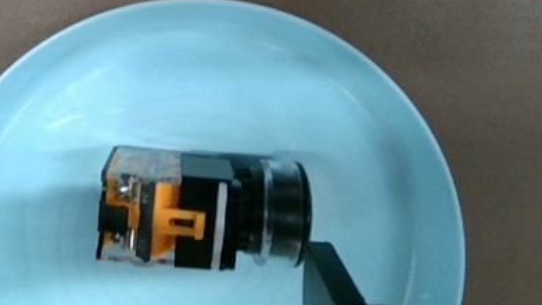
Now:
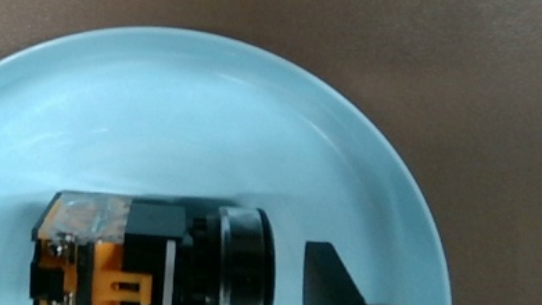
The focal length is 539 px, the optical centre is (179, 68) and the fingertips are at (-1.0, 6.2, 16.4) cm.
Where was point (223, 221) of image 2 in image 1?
[266, 170]
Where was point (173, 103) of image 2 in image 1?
[220, 68]
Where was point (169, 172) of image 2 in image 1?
[215, 130]
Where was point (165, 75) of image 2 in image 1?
[213, 43]
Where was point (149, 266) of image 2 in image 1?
[203, 204]
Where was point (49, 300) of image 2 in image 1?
[113, 234]
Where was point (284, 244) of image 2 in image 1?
[318, 195]
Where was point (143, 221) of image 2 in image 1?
[195, 167]
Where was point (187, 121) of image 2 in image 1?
[232, 85]
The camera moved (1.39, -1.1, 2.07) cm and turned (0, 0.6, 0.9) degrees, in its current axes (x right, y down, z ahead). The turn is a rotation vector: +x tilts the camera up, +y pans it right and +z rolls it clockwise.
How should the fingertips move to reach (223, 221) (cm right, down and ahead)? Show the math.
Same point in image 1: (266, 170)
Lens distortion: small
Without the rotation = (266, 170) rotated by (0, -0.6, -0.9) degrees = (262, 168)
Parallax in y = 168 - 221 = -53 px
Pixels from centre = 168 - 68 = 100 px
Depth = (focal length * move down - pixels from centre * move ahead) / parallax = (539 * (-1.1) - 100 * 2.07) / (-53) = (-592.9 - 207) / (-53) = -799.9 / (-53) = 15.1 cm
Right of the camera = (x - centre x) * depth / focal length = (223 - 179) * 15.1 / 539 = 1.2 cm
Down from the camera = (y - centre y) * depth / focal length = (221 - 68) * 15.1 / 539 = 4.3 cm
From the fingertips = (right, down, depth) - fingertips = (1.2, 4.3, 15.1) - (-1.0, 6.2, 16.4) = (2.2, -1.9, -1.3) cm
If I closed now, would that point be between the fingertips? no
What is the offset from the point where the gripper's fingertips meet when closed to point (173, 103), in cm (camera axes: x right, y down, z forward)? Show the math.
Same point in image 1: (220, 68)
Lens distortion: small
Without the rotation = (220, 68) rotated by (0, -0.6, -0.9) degrees = (214, 67)
Parallax in x = 214 - 173 = 41 px
Pixels from centre = 214 - 179 = 35 px
Depth = (focal length * move right - pixels from centre * move ahead) / parallax = (539 * 1.39 - 35 * 2.07) / 41 = (749.21 - 72.45) / 41 = 676.76 / 41 = 16.5 cm
Right of the camera = (x - centre x) * depth / focal length = (173 - 179) * 16.5 / 539 = -0.2 cm
Down from the camera = (y - centre y) * depth / focal length = (103 - 68) * 16.5 / 539 = 1.1 cm
From the fingertips = (right, down, depth) - fingertips = (-0.2, 1.1, 16.5) - (-1.0, 6.2, 16.4) = (0.8, -5.1, 0.1) cm
If I closed now, would that point be between the fingertips? no
